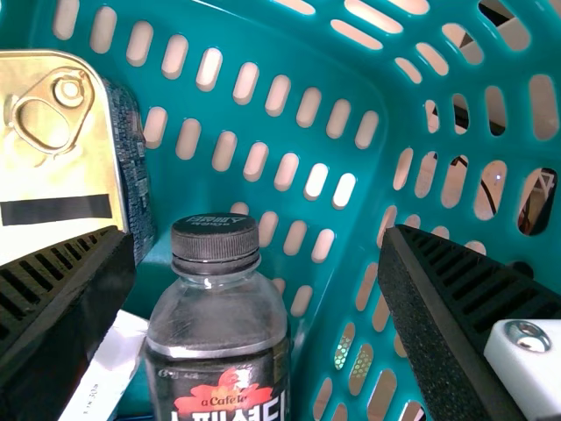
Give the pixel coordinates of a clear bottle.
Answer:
(219, 319)

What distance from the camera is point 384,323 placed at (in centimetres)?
15.7

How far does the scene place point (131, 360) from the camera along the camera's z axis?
0.162 m

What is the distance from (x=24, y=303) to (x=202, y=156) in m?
0.119

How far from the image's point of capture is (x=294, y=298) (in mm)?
212

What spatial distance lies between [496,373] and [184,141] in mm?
164

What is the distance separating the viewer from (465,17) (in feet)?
0.370

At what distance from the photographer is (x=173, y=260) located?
152mm

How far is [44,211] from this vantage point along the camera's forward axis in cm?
13.5

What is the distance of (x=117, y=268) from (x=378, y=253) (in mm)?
124

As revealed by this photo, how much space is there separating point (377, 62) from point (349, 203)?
0.254ft

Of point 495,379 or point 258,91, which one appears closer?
point 495,379

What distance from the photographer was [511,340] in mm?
60

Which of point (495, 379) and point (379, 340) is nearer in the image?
point (495, 379)

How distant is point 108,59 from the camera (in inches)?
6.67

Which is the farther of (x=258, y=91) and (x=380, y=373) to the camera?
(x=258, y=91)

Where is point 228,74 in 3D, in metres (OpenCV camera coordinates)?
(-0.027, -0.068, 0.178)

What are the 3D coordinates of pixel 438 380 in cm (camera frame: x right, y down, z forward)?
(3.5, 3.9, 7.6)
